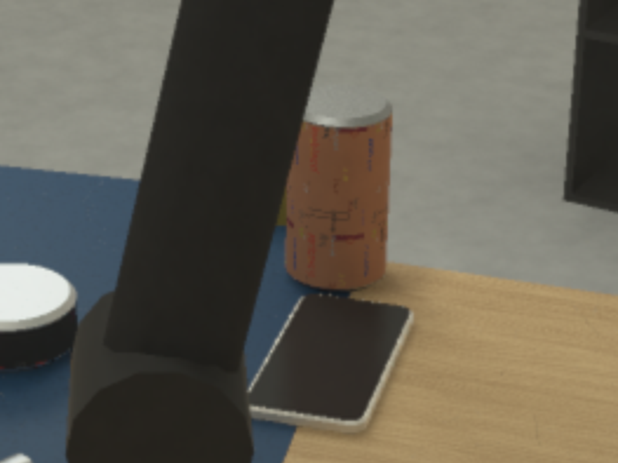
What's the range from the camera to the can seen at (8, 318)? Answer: 1210 millimetres.
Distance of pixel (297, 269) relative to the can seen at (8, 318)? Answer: 211 millimetres.
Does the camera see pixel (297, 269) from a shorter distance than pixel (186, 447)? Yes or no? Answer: No.
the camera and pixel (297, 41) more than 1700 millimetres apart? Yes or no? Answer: No.
